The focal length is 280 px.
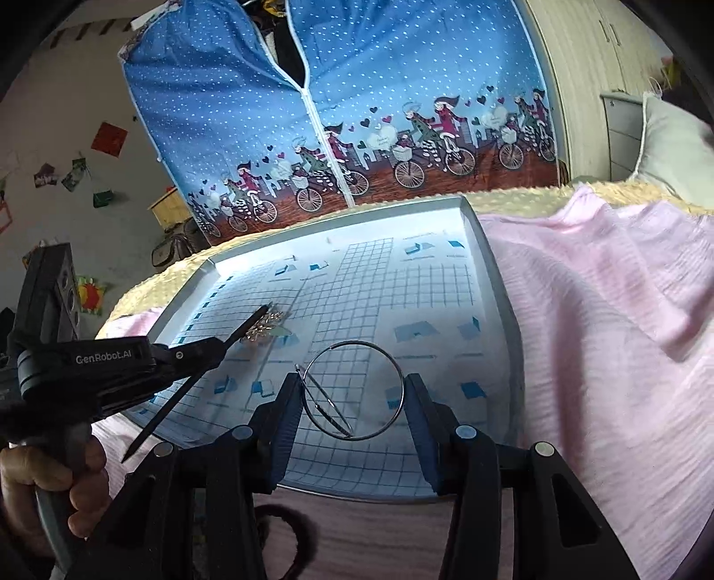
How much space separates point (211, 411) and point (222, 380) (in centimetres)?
2.9

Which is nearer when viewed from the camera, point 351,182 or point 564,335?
point 564,335

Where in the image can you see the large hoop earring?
[353,391]

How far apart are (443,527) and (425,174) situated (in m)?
0.88

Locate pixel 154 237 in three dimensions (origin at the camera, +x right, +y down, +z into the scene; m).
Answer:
(-1.724, -0.643, 1.871)

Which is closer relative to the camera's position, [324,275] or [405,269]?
[405,269]

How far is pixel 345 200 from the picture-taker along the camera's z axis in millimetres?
902

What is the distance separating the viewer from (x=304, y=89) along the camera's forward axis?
64.3cm

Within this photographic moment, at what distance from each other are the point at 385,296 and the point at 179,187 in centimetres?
125.3

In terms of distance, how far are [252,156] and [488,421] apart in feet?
3.38

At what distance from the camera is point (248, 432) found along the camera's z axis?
0.07 metres

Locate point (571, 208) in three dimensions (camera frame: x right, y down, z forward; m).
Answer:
(0.181, -0.085, 0.160)

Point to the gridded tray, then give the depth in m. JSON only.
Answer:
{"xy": [487, 267], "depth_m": 0.168}

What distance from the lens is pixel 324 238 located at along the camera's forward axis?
11.82 inches

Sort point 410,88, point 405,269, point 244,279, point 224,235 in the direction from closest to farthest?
point 405,269 < point 244,279 < point 410,88 < point 224,235

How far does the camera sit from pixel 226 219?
3.426 ft

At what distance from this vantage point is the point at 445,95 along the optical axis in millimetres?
573

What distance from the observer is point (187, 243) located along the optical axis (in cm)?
115.5

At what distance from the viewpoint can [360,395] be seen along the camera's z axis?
15.6cm
